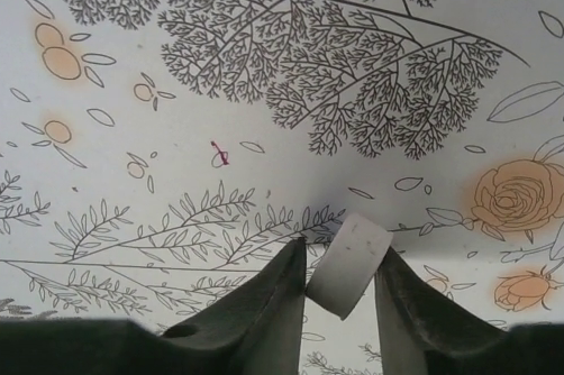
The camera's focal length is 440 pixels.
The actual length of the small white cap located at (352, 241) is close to 0.030 meters.
